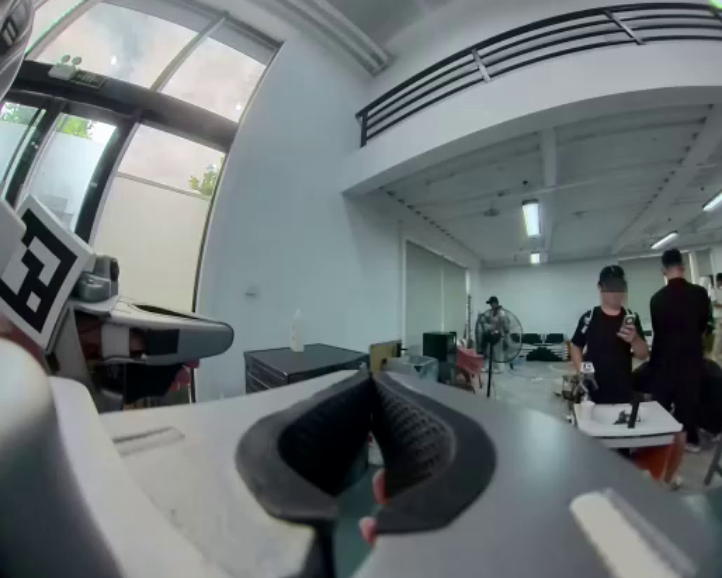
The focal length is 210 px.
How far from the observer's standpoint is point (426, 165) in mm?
1605

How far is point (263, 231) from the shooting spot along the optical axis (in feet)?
5.207

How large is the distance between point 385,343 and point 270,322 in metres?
1.447

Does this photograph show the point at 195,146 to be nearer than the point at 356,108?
Yes

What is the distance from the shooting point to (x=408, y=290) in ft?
10.915

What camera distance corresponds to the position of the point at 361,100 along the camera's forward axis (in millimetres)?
2418

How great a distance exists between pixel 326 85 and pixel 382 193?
5.267ft

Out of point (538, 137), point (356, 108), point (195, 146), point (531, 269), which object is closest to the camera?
point (538, 137)

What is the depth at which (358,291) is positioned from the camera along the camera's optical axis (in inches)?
91.91

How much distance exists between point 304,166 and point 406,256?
2.068 metres

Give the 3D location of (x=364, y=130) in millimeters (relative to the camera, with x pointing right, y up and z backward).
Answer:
(24, 1985, -2247)

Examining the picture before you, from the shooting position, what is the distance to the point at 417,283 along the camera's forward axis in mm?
3552

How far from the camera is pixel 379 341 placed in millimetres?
2571

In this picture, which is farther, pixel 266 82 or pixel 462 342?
pixel 462 342

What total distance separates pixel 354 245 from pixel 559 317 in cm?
528.2

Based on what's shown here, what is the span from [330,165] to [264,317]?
5.487ft

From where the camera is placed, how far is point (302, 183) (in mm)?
1832

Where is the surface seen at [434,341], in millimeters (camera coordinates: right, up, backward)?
(1085, -785, -3033)

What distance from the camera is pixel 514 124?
98.5cm

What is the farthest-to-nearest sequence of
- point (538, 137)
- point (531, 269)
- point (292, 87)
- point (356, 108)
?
point (531, 269) → point (356, 108) → point (292, 87) → point (538, 137)

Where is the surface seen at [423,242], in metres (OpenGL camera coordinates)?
(1.110, 0.817, -3.612)

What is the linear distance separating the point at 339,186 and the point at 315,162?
0.364 meters

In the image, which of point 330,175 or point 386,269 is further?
point 386,269
